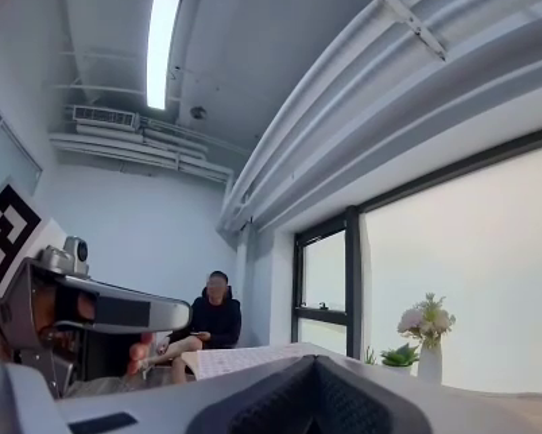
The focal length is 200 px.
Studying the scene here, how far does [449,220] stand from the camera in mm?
875

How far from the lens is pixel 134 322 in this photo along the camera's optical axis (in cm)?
12.8

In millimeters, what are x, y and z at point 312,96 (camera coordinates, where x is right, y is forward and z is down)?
(179, 967, -609)

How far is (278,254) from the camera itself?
2.26 metres

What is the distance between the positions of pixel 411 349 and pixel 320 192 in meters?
1.30

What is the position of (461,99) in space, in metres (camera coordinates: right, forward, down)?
(0.807, 0.636, -0.596)

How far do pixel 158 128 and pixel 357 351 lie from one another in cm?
359.6

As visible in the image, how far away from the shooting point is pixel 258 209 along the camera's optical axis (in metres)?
2.36

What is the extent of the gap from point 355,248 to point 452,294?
77.2 cm

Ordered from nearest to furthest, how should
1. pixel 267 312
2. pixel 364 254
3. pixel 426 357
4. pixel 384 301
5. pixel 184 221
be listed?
pixel 426 357 → pixel 384 301 → pixel 364 254 → pixel 267 312 → pixel 184 221

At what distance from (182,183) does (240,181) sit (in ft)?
5.71

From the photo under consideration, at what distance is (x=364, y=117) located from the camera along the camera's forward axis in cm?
103.4

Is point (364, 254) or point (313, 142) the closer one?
point (313, 142)

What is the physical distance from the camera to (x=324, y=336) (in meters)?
1.61

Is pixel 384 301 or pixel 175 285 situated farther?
pixel 175 285

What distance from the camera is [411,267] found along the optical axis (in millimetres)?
1028

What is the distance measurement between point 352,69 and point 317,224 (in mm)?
1440

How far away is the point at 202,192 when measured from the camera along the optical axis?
326.4cm

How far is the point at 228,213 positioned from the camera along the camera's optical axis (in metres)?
2.60

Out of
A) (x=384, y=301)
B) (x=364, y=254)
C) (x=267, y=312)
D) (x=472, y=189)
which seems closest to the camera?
(x=472, y=189)

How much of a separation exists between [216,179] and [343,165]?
2.27 m

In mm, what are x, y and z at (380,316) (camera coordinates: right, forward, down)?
(735, 1137, 666)
